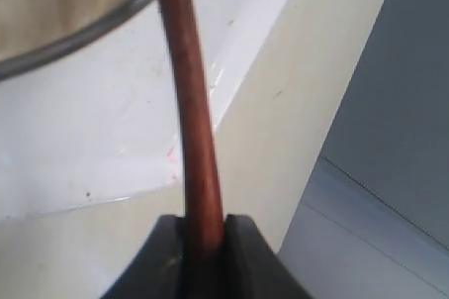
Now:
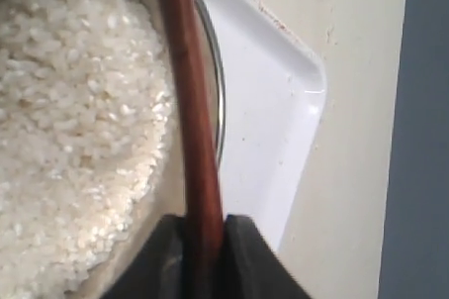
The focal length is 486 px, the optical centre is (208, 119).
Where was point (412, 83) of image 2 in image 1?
out of view
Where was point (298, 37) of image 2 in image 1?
out of view
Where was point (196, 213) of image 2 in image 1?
moved
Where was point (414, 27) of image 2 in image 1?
out of view
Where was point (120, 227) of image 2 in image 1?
out of view
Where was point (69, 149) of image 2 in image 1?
out of view
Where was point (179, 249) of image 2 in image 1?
on the gripper
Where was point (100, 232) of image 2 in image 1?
out of view
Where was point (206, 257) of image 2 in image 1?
moved
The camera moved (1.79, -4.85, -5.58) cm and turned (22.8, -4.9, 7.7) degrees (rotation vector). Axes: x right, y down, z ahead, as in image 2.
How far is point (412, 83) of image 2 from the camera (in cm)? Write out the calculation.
In image 1: out of view, so can't triangulate
Depth by eye ≈ 52.6 cm
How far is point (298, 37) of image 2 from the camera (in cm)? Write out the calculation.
In image 1: out of view, so can't triangulate
Depth by eye ≈ 31.8 cm
